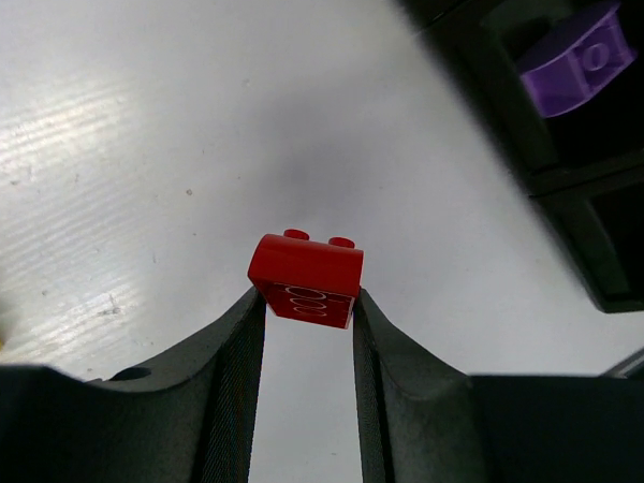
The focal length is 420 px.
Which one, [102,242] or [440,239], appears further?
[440,239]

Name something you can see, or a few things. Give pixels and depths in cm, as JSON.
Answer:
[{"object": "red brick", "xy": [305, 282], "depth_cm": 12.1}]

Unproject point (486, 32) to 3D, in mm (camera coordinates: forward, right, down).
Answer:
(200, 79, -100)

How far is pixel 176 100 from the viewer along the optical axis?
0.682 ft

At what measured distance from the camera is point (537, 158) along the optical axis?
23.8 centimetres

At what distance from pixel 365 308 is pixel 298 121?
0.459 ft

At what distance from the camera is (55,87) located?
191 mm

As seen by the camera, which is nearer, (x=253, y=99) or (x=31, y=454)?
(x=31, y=454)

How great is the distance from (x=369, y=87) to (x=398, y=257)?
0.342 ft

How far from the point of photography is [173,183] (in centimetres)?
21.7

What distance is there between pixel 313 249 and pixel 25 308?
0.563 feet

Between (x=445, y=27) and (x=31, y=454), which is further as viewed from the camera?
(x=445, y=27)

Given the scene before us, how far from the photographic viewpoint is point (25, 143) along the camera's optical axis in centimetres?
19.3

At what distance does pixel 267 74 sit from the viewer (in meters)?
0.218

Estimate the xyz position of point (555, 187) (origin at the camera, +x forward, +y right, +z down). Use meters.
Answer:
(0.241, 0.136, -0.031)

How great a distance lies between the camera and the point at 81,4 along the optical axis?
18.7 cm

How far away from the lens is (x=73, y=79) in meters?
0.193

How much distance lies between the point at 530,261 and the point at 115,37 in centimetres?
29.2
